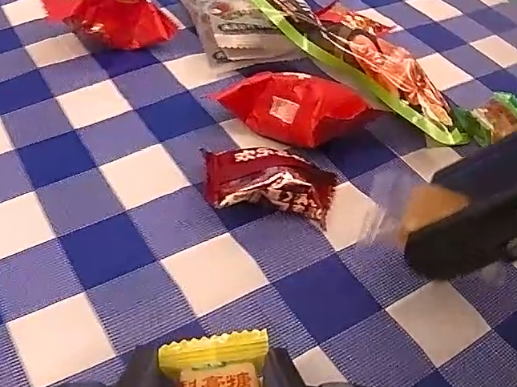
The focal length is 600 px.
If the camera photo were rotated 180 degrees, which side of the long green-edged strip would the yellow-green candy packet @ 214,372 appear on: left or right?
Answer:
Right.
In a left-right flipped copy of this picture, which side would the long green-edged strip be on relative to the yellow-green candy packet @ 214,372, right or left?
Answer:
Left.
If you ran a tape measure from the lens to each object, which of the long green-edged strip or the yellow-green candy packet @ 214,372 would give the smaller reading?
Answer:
The yellow-green candy packet.
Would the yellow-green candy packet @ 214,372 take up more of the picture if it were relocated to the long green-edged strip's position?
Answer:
No.
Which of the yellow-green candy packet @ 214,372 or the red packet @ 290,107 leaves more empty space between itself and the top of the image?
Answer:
The yellow-green candy packet.
